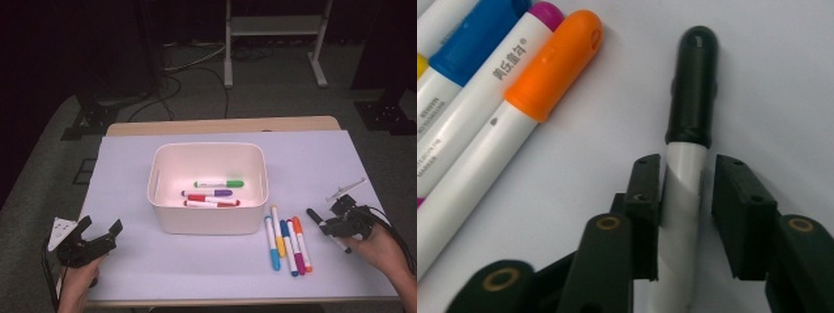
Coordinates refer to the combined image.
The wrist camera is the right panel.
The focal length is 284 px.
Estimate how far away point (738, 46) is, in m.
0.119
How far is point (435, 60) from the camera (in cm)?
10.7
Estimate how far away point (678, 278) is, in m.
0.084
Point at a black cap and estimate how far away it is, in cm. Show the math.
Pixel: (693, 84)
Opposite edges: (673, 83), (716, 88)
Size in the image = sqrt((716 - 673)^2 + (88 - 83)^2) = 43 px
Physical size: about 1.7 cm
Depth = focal length * physical size / size in the image = 284 * 1.7 / 43 = 11.2 cm
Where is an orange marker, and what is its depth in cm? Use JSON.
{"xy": [549, 64], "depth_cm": 10.6}
